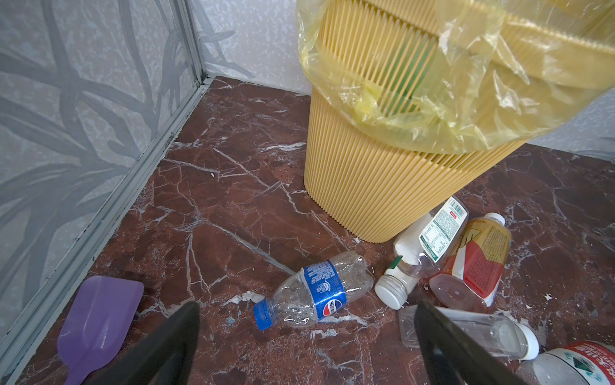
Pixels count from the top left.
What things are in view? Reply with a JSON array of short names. ["yellow bin", "plastic bin liner", "purple scoop", "plastic bottles", "floor", "patterned wall"]
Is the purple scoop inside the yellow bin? No, the purple scoop is lying on the floor.
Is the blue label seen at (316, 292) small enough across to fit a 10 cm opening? Yep.
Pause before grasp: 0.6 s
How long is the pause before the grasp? 0.6 s
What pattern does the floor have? The floor has a marble-like pattern with pale veins.
